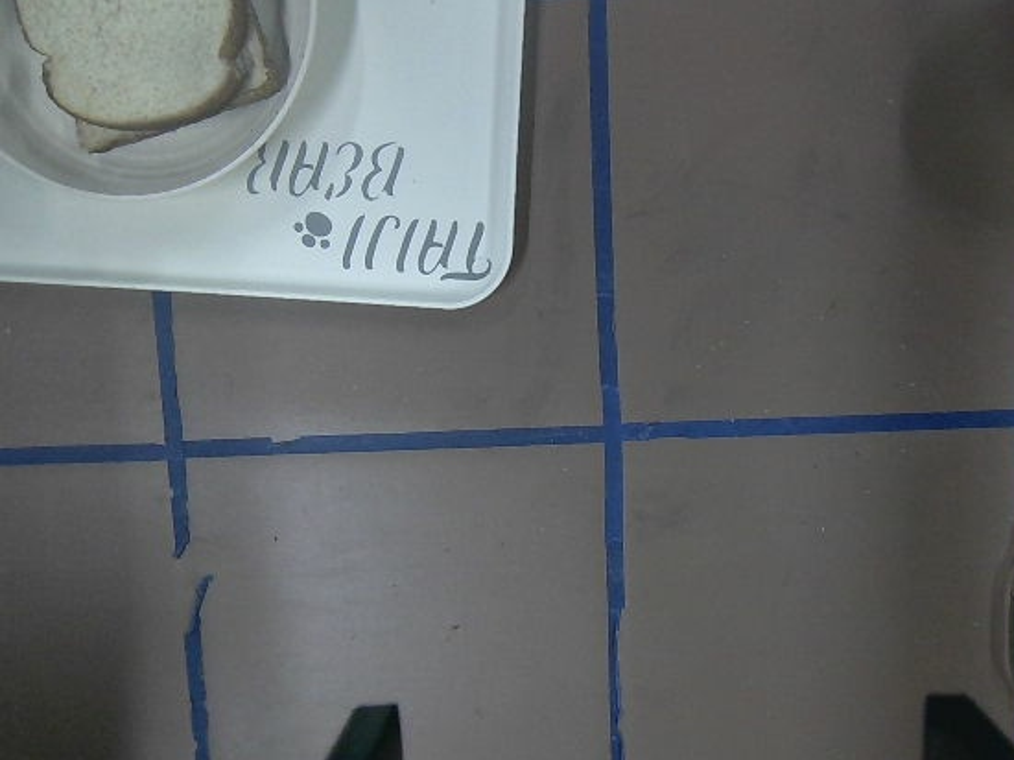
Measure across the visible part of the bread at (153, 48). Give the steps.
Real size ≈ 9.9 cm
Opposite edges: (35, 48), (240, 48)
Size in the image = 240 - 35 = 205 px
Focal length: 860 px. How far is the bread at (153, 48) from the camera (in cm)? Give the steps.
Depth = focal length × real size / size in the image = 860 × 9.9 / 205 = 41.5 cm
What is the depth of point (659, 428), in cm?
48.0
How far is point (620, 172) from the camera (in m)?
0.463
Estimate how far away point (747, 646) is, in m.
0.496
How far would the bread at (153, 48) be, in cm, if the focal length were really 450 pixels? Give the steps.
Depth = focal length × real size / size in the image = 450 × 9.9 / 205 = 21.7 cm
